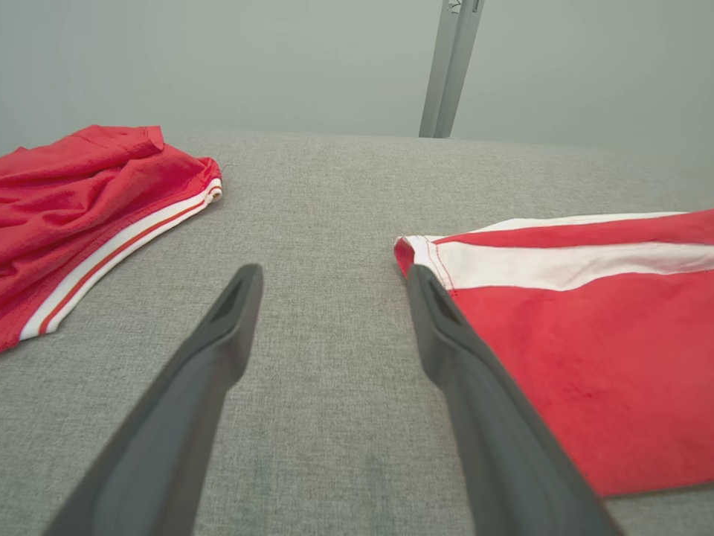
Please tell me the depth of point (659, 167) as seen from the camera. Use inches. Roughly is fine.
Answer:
15 inches
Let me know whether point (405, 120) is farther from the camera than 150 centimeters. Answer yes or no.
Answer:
No
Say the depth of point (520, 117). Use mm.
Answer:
717 millimeters
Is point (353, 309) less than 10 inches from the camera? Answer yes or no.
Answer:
Yes
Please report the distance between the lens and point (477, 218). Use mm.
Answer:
282 millimeters
